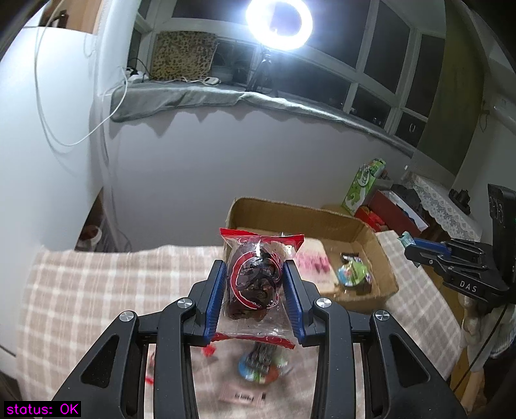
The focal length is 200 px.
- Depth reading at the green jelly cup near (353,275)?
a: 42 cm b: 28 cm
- b
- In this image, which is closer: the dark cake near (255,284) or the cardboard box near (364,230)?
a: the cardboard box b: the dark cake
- b
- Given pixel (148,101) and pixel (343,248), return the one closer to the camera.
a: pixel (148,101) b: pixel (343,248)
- b
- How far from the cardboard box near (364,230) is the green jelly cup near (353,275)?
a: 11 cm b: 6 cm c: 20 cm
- a
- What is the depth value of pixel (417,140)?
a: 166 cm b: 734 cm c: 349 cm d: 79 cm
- a
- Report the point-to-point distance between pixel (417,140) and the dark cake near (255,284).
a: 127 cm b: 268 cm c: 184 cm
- b
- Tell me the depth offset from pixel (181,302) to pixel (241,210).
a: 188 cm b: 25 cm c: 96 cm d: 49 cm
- b
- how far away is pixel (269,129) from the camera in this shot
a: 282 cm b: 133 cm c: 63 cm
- c
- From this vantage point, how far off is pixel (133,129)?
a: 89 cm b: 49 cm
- b
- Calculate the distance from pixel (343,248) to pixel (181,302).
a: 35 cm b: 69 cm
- a
